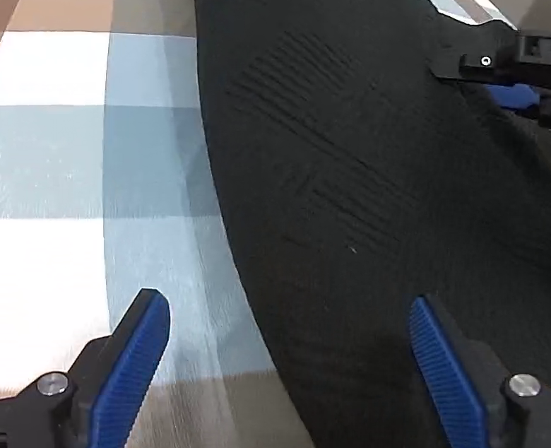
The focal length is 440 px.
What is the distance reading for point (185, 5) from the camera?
0.29 m

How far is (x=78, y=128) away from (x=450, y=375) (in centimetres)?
19.1

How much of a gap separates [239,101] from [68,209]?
0.09m

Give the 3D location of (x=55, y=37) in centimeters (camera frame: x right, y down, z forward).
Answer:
(-13.8, -11.2, 22.9)

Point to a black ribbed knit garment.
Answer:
(371, 136)

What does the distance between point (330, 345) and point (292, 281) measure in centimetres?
2.8

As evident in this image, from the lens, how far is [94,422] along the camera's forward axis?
0.232ft

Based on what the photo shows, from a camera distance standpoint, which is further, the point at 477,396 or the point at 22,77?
the point at 22,77

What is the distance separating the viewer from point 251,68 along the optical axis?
0.648ft

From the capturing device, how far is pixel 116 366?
0.284 ft

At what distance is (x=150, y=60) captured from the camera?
0.24m

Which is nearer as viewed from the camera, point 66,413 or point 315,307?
point 66,413

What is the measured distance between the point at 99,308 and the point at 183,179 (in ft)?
0.24

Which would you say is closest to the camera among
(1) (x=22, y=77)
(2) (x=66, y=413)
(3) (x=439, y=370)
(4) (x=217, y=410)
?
(2) (x=66, y=413)

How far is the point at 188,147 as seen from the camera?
21.1 cm

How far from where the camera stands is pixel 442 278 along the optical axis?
174 millimetres

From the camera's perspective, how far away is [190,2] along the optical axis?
11.44 inches

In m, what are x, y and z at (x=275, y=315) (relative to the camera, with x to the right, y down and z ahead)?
(0.000, 0.033, 0.156)
